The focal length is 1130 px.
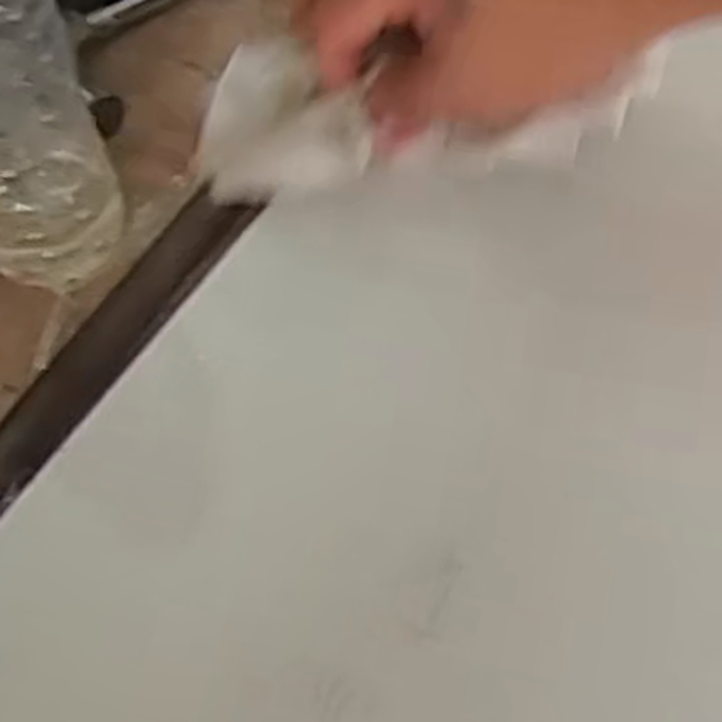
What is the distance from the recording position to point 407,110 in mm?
392

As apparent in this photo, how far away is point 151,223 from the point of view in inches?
16.96

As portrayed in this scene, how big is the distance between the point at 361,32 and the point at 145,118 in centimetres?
11.7

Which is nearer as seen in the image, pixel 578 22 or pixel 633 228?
pixel 578 22

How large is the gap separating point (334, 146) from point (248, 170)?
0.109 ft

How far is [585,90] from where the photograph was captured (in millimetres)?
365

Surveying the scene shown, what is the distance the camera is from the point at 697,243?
398 millimetres

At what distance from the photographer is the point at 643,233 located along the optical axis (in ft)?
1.304

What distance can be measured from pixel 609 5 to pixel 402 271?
11.1 centimetres

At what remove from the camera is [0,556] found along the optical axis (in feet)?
1.143

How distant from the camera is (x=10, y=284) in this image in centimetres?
42.1

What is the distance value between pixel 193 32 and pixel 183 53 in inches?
0.50

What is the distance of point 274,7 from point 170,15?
0.047 meters

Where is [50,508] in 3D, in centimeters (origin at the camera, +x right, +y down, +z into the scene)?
(-9.6, 4.5, 35.8)

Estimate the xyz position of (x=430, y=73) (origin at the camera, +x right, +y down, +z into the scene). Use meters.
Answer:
(0.024, -0.098, 0.376)

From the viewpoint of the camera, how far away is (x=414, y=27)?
372 mm

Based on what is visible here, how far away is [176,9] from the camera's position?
0.486m

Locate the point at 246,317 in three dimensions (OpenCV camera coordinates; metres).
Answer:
(-0.039, -0.015, 0.386)

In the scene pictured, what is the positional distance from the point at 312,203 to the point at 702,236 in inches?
5.52
